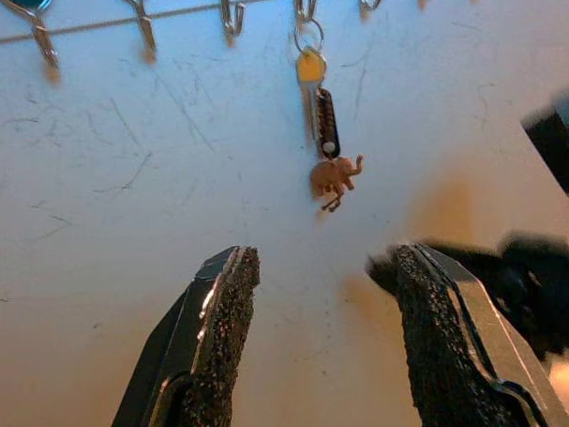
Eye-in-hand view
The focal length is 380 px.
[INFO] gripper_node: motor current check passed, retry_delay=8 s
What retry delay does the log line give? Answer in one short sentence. The log line gives a retry delay of 8 s.
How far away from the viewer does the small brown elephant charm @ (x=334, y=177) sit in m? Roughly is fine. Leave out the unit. 0.22
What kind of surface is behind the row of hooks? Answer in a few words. A pale, scratched, flat surface.
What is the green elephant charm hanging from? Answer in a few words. The elephant is brown; it hangs from a key ring.
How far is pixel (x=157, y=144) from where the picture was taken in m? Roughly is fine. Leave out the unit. 0.17
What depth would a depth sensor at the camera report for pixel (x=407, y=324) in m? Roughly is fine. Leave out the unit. 0.10
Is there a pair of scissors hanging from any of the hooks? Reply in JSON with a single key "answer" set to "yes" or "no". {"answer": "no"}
